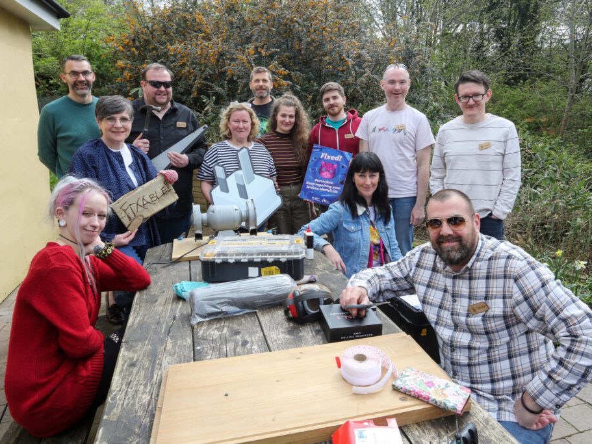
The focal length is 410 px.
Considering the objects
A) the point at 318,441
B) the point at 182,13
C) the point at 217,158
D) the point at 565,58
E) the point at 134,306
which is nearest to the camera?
the point at 318,441

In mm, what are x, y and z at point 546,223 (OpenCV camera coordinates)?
(2896, 15, 4800)

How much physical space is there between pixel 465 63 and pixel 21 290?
412 inches

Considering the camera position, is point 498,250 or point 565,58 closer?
point 498,250

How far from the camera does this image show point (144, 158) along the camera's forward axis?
302cm

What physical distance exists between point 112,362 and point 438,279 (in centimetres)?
144

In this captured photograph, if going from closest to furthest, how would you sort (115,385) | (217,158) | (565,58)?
1. (115,385)
2. (217,158)
3. (565,58)

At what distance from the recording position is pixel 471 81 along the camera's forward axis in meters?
3.13

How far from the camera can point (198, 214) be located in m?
2.29

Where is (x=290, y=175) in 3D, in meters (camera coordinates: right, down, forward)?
(-0.05, -0.44, 3.94)

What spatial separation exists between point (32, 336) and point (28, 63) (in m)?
5.04

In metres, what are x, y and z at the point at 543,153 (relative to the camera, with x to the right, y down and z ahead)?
(3.40, -0.95, 5.71)

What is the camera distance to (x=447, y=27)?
10.4 metres

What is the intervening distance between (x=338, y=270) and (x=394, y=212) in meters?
1.38

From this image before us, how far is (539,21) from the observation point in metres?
10.7

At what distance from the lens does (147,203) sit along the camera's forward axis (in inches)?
109

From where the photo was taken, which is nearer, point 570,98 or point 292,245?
point 292,245

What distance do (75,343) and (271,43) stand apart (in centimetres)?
670

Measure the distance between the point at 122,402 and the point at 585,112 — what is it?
10641mm

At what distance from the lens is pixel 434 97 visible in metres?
8.24

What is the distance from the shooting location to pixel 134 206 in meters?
2.70

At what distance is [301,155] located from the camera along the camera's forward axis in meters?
3.92

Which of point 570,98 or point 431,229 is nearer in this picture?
point 431,229
